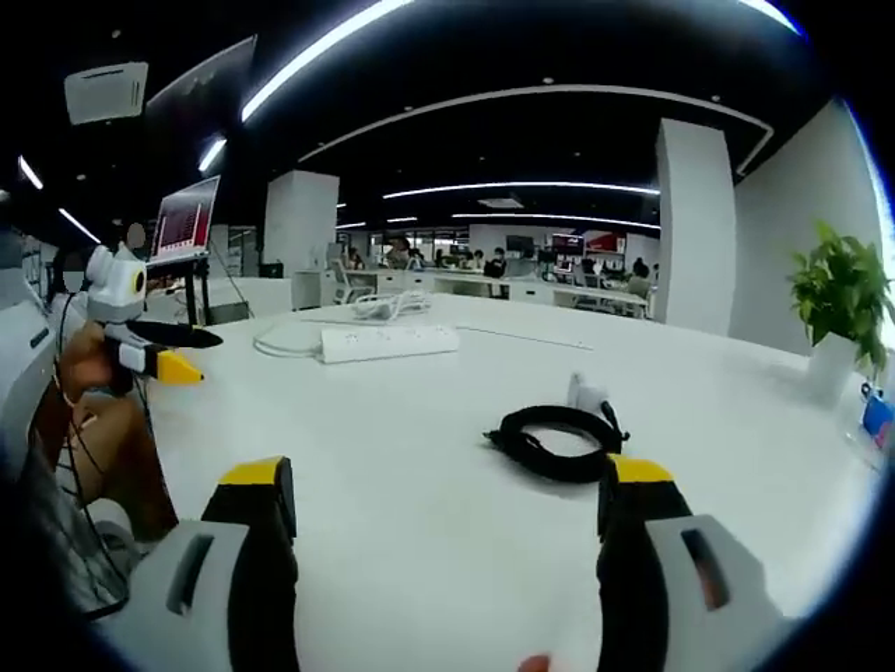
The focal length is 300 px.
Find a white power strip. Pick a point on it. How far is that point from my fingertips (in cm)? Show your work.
Where the fingertips would meet: pixel (470, 454), depth ≈ 12.8 cm
White power strip: pixel (383, 342), depth ≈ 41.4 cm
Ahead = object depth - fingertip depth = 41.4 - 12.8 = 28.6 cm
Right of the fingertips ≈ -10.0 cm
Down from the fingertips ≈ -4.4 cm
Straight-line distance = √(ahead² + right² + down²) = √(28.6² + (-10.0)² + (-4.4)²) = 30.6 cm
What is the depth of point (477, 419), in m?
0.273
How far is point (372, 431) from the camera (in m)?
0.240
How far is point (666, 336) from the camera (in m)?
0.686
